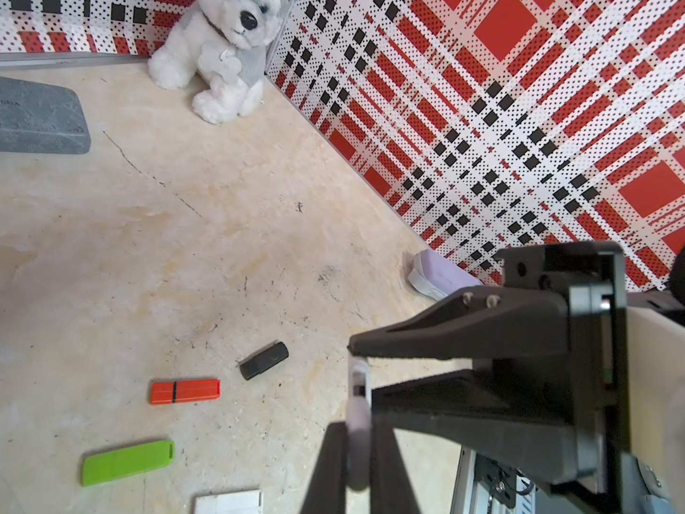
Operator: Estimate the distance from the camera to the black drive at <263, 360>.
Robot: 35.2 cm.
Operator: Estimate the distance from the camera to the point at <5, 248>.
Robot: 29.0 cm.
Operator: Estimate the distance from the camera to the orange-red drive at <184, 392>.
Robot: 29.9 cm.
Operator: Estimate the distance from the camera to the white drive at <226, 507>.
Robot: 27.4 cm.
